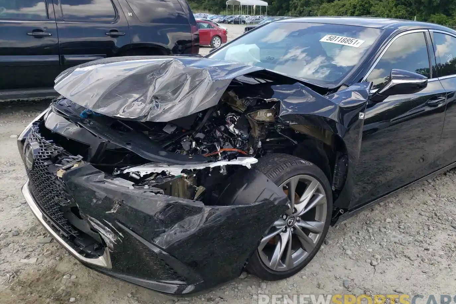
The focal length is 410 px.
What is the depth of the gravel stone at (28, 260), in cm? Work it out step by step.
Edge pixels: (19, 261), (37, 260)
Real size ≈ 11.7 cm
Apparent size = √((37 - 19)² + (261 - 260)²) = 18 px
Depth = focal length · real size / apparent size = 410 · 11.7 / 18 = 266.5 cm
